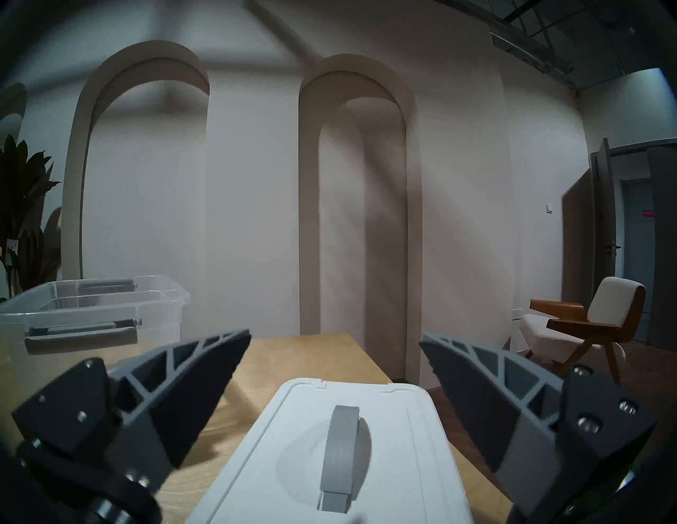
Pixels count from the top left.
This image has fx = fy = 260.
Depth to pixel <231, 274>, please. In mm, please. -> I'd estimate 1340mm.
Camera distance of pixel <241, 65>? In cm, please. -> Approximately 129cm.
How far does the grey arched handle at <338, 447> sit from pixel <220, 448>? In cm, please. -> Looks like 14cm.
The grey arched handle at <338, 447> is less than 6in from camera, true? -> No
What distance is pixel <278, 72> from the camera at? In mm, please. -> About 1350mm.
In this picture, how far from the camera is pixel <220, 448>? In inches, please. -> The camera is 10in from pixel <220, 448>.
